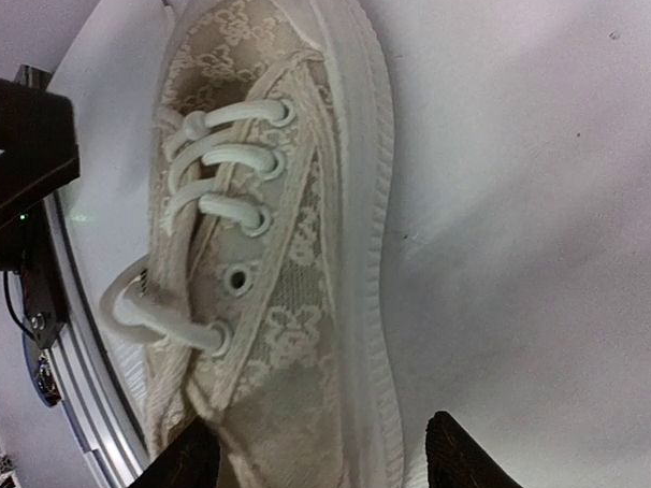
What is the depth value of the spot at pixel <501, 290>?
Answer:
4.7 in
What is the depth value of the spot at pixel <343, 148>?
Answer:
4.0 in
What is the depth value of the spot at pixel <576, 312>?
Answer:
4.2 in
